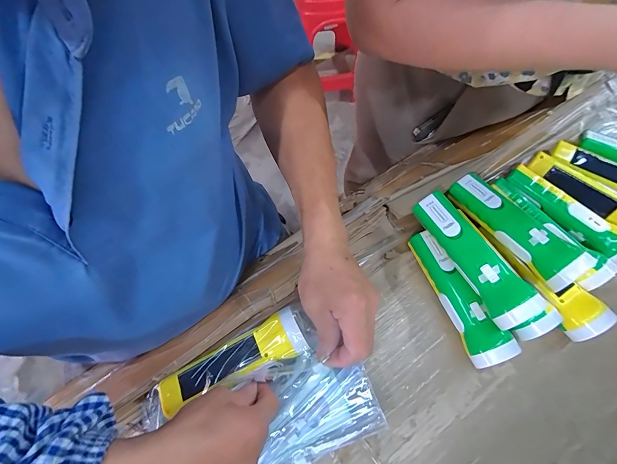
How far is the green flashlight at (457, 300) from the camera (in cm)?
37.7
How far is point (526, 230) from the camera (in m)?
0.353
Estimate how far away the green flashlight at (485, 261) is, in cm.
35.8
